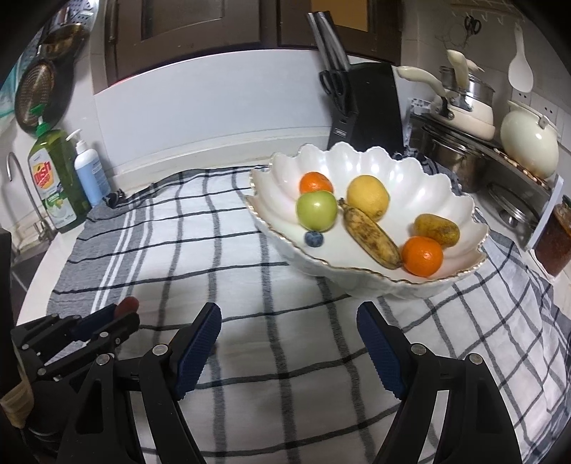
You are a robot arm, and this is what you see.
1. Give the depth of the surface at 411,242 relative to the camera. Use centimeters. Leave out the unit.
19.8
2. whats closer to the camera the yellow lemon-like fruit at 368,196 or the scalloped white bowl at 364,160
yellow lemon-like fruit
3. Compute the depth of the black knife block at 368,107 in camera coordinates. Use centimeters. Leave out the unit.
32.7
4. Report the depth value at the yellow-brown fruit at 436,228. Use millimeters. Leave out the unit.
190
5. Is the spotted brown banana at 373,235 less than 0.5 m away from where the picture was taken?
Yes
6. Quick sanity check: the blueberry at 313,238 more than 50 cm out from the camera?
No
